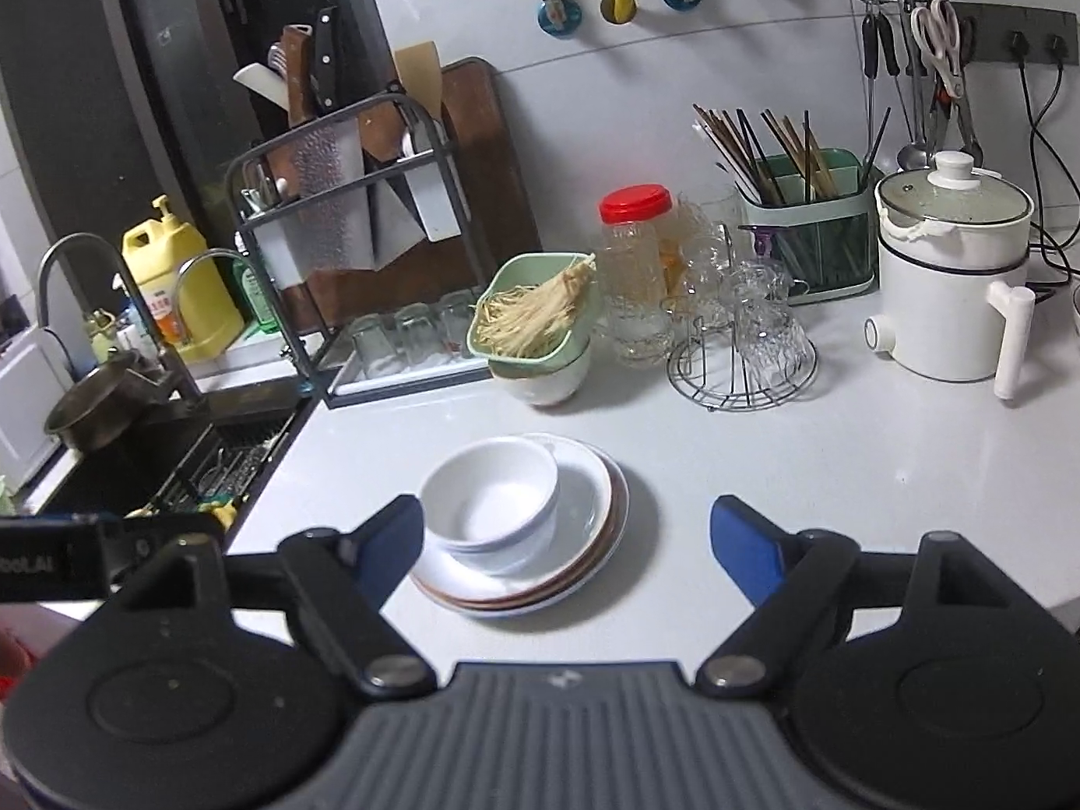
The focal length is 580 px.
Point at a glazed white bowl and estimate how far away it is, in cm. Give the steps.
Pixel: (539, 389)
Edges: (502, 387), (588, 372)
Span in the image = sqrt((588 - 502)^2 + (387 - 372)^2) = 87 px
Real span: about 9.4 cm
Depth = focal length * real span / span in the image = 580 * 9.4 / 87 = 62.7 cm
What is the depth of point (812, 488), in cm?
45.6
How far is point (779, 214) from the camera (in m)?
0.63
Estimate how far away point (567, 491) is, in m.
0.48
